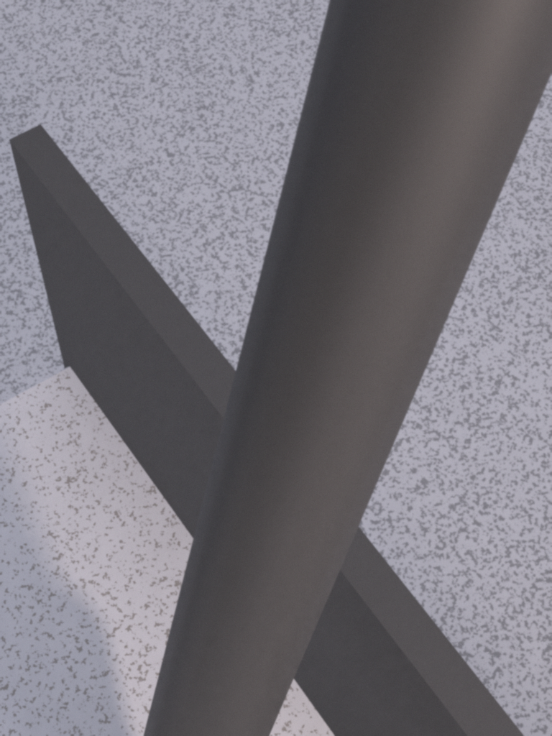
Who's farther from the camera here, the spot at pixel (379, 357) or the spot at pixel (525, 44)? Use a full sentence.
Between the spot at pixel (379, 357) and the spot at pixel (525, 44), the object deeper in the scene is the spot at pixel (379, 357).
Would the spot at pixel (415, 356) be more than 70 cm from the camera in this shot? Return a boolean.
False
Please estimate how far the spot at pixel (280, 2) lies from the spot at pixel (511, 477). (Unit: cm) No need to be exact. Use a full sentence.
A straight line from the spot at pixel (280, 2) to the spot at pixel (511, 477) would be 89 cm long.
Hey, which is nearer the camera, the spot at pixel (355, 228) or the spot at pixel (280, 2)? Use a full sentence.
Of the two, the spot at pixel (355, 228) and the spot at pixel (280, 2), the one nearest the camera is the spot at pixel (355, 228).
